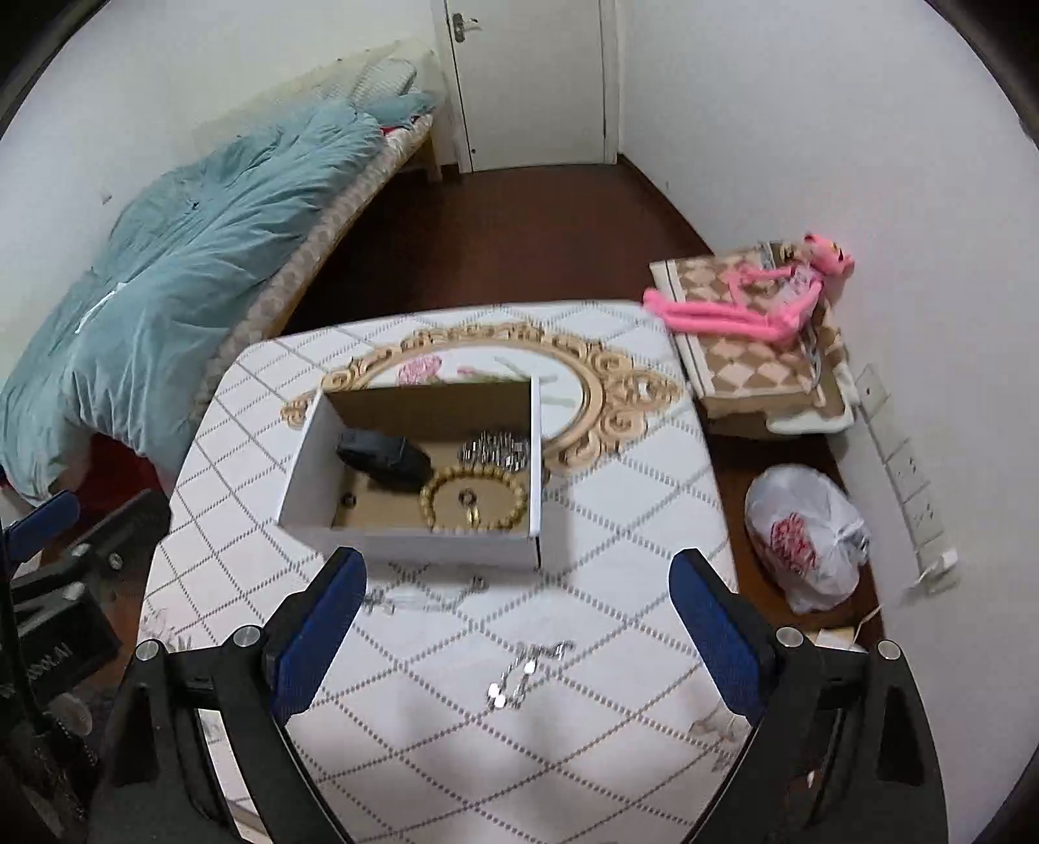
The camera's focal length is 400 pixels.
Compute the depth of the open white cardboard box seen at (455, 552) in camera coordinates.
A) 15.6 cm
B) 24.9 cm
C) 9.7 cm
B)
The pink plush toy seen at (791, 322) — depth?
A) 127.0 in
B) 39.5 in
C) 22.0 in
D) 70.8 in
C)
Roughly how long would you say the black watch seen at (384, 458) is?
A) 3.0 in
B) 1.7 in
A)
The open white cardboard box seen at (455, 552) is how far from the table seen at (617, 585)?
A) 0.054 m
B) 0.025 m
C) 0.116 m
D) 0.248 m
C)
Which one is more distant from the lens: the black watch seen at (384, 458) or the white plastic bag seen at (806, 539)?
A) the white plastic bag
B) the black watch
A)
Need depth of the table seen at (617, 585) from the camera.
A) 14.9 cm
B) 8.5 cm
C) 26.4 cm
C)
